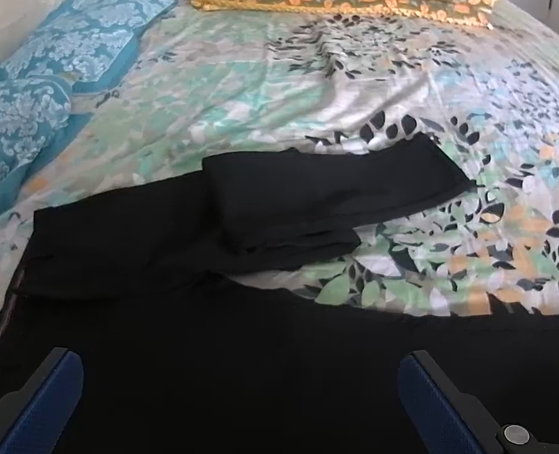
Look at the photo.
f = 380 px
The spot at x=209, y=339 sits 34.1 cm from the camera.
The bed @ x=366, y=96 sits 65.3 cm from the camera.
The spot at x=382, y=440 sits 26.7 cm from the camera.
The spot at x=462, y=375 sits 29.9 cm from the camera.
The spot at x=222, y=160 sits 48.0 cm from the camera.
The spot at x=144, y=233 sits 44.2 cm from the camera.
